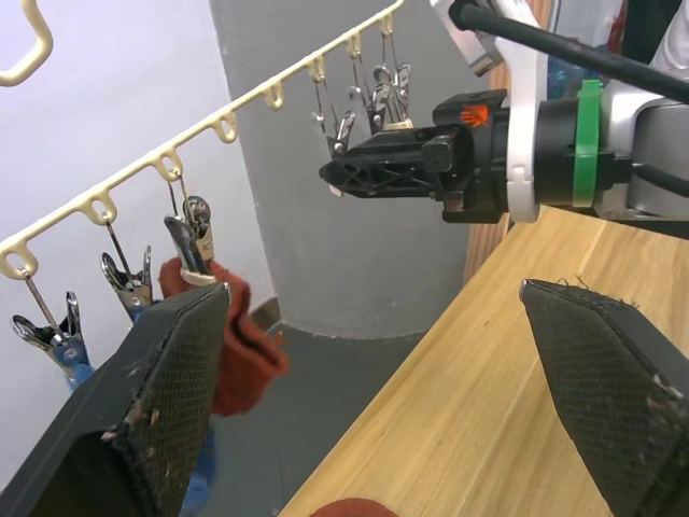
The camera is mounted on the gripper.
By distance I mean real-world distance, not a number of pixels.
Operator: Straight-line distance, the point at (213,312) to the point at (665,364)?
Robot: 8.3 centimeters.
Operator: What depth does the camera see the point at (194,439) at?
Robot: 7.5 centimeters.
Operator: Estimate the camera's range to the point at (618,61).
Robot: 11.8 centimeters.
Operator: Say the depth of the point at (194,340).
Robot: 7.8 centimeters.
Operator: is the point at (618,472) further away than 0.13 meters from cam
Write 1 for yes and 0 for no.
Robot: 0
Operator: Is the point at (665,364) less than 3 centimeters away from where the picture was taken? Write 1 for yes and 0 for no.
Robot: 0
